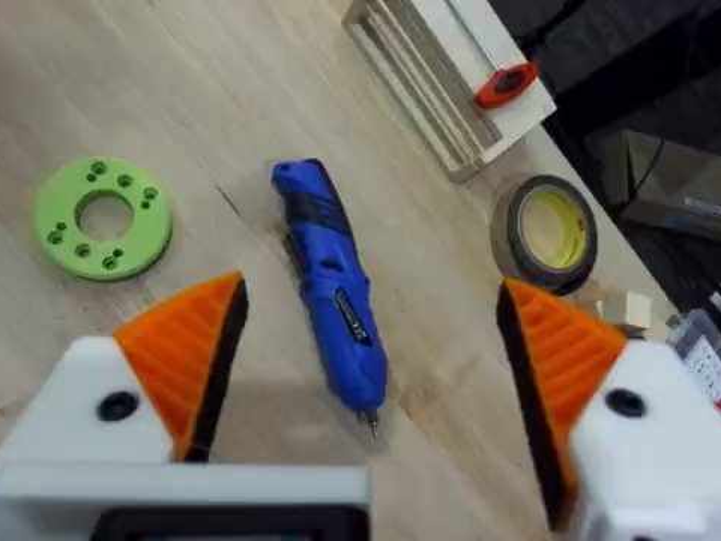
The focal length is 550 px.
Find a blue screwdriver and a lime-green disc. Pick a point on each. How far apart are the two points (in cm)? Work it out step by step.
Blue screwdriver: at (320, 245), depth: about 42.2 cm
Lime-green disc: at (90, 179), depth: about 39.1 cm
Gap in the image plane: about 16.8 cm
Depth gap = 42.2 - 39.1 = 3.1 cm
Straight-line distance = sqrt(gap in the image plane^2 + depth gap^2) = sqrt(16.8^2 + 3.1^2) = 17.1 cm
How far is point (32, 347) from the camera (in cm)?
37.2
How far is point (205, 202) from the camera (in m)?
0.432
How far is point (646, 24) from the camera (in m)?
2.015
